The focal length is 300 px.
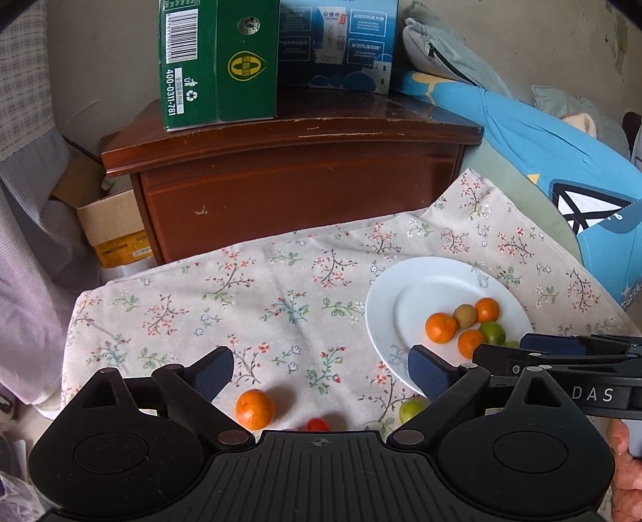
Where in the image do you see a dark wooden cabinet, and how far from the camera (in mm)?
(297, 180), 345 mm

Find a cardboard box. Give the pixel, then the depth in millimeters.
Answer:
(112, 229), 398 millimeters

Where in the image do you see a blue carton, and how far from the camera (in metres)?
(337, 43), 0.421 metres

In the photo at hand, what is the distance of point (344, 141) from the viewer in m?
0.314

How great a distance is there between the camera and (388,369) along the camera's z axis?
0.902 feet

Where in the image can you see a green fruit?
(411,409)

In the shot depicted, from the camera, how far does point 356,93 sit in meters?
0.463

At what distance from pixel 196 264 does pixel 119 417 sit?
31.5 centimetres

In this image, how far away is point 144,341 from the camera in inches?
10.76

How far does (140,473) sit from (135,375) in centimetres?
25.7

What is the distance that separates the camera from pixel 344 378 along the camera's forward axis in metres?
0.265

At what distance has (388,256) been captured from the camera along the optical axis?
37.5 cm

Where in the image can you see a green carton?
(216, 60)

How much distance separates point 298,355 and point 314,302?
0.070 meters

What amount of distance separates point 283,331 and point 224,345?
0.201 feet

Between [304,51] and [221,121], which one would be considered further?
[304,51]

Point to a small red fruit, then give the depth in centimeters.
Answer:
[316,423], 21.8 centimeters

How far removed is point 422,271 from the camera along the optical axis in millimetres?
361

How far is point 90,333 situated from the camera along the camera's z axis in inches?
10.43

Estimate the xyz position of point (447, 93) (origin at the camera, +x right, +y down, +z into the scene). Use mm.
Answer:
(216, -315, 410)

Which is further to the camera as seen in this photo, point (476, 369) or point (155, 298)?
point (155, 298)

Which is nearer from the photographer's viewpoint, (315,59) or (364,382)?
(364,382)

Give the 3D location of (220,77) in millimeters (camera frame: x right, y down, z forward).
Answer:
(-95, -188, 224)
